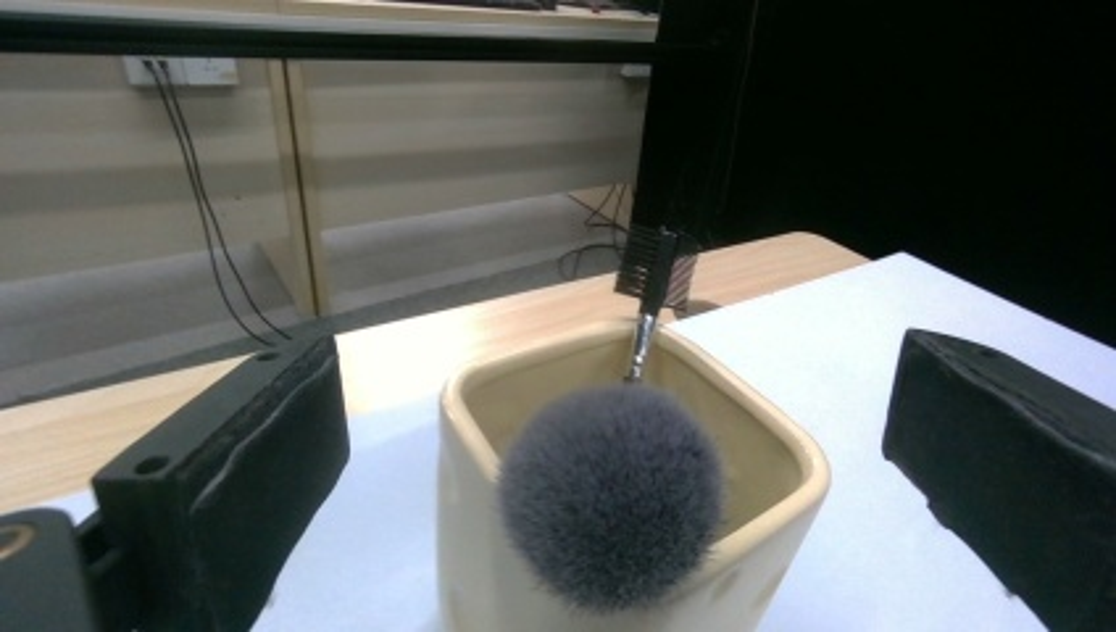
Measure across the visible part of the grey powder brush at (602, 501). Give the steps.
Physical size ≈ 3.1 cm
Edge pixels: (530, 562), (698, 422)
Size in the image = √((698 − 530)² + (562 − 422)²) = 219 px
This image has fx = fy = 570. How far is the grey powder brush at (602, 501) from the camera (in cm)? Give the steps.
Distance = focal length × physical size ÷ size in the image = 570 × 3.1 ÷ 219 = 8.1 cm
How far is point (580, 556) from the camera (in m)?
0.076
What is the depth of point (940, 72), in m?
0.932
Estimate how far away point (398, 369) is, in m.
0.344
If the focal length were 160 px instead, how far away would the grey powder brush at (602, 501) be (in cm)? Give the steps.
Distance = focal length × physical size ÷ size in the image = 160 × 3.1 ÷ 219 = 2.3 cm
